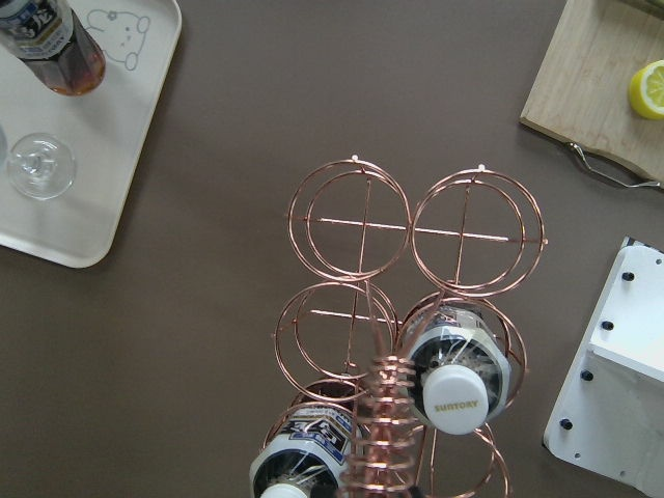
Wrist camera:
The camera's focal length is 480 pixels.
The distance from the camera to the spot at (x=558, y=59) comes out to fifty-two centimetres.
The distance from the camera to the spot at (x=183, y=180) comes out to fifty-one centimetres.
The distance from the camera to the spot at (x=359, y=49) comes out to fifty-two centimetres.
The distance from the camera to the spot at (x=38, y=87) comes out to fifty centimetres.
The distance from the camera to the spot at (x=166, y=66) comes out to fifty centimetres.
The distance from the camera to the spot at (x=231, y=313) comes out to fifty-two centimetres.
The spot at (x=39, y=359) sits fifty-one centimetres from the camera.
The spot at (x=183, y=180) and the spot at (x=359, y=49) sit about twenty-three centimetres from each other.
